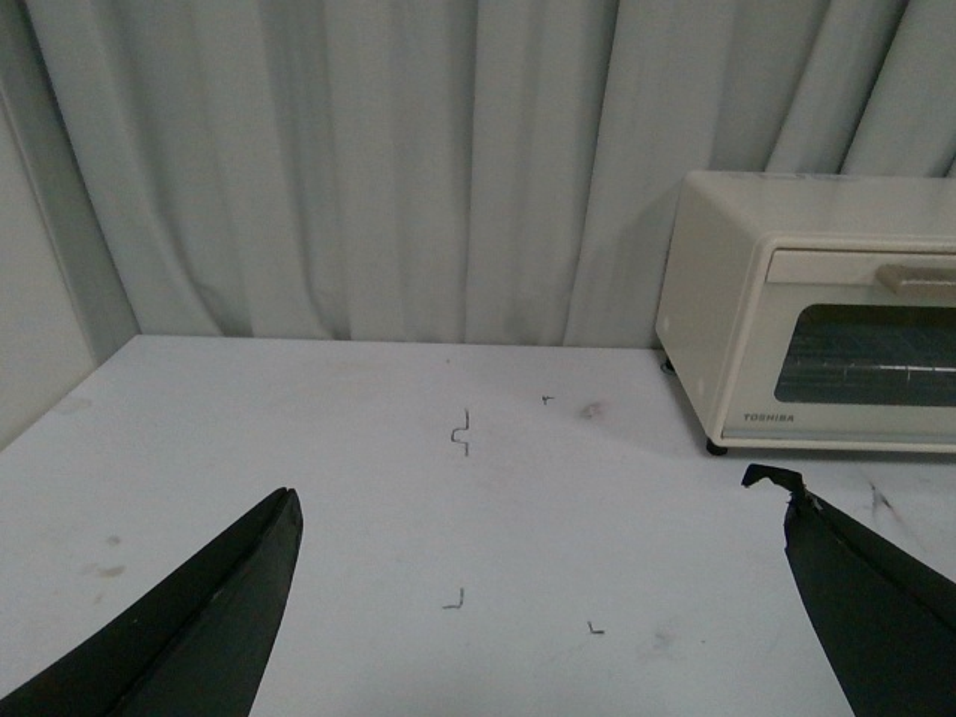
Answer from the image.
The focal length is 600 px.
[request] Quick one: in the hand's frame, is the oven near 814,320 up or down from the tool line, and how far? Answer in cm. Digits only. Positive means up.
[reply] -11.5
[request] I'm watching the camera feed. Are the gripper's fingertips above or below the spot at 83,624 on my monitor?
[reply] above
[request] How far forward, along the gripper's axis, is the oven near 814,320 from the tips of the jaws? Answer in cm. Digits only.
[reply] 31.0
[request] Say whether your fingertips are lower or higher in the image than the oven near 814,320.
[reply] lower
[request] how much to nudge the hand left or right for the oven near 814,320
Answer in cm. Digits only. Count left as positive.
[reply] -23.5
